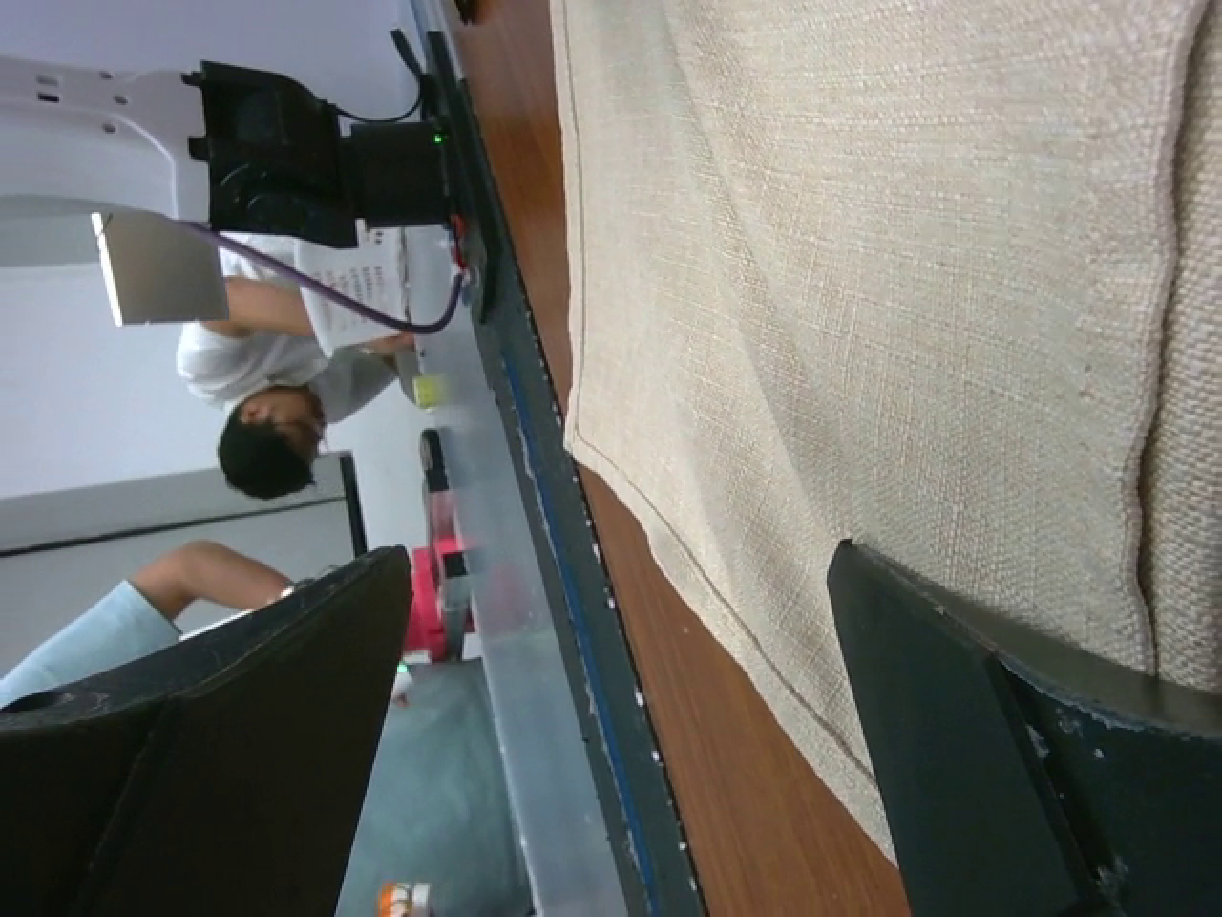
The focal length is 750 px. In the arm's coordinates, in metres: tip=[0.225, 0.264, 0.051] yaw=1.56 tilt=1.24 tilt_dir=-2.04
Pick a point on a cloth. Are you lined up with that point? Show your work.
Cloth: at (871, 228)
Going straight down, the gripper lands at: (793, 524)
Gap right in the picture ≈ 0.012 m
Gap up in the picture ≈ 0.063 m
Picture right, in the arm's axes = (cos(yaw), sin(yaw)) = (cos(1.56), sin(1.56)) = (0.011, 1.000)
Picture up, in the arm's axes = (-sin(yaw), cos(yaw)) = (-1.000, 0.011)
Move = gap right × picture right + gap up × picture up = 0.012 × (0.011, 1.000) + 0.063 × (-1.000, 0.011) = (-0.063, 0.013) m
Target = tip + move = (0.225, 0.264) + (-0.063, 0.013) = (0.162, 0.277) m
Length of the move = √((-0.063)² + 0.013²) = 0.064 m
Lined up (within 0.02 m)? 0.064 ≥ 0.02, so no
